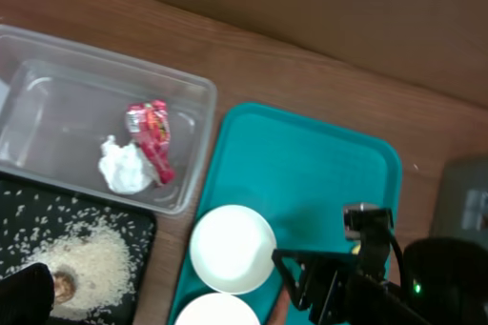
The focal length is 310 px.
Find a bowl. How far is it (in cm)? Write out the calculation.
Location: (233, 243)
Edge pixels: (233, 205), (233, 294)
Span in the image = 294 - 205 = 89 px
Actual span ≈ 12.2 cm
Distance from the camera = focal length · actual span / span in the image = 310 · 12.2 / 89 = 42.5 cm
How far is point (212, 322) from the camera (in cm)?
44.2
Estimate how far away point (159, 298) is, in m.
0.454
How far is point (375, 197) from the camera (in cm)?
50.7
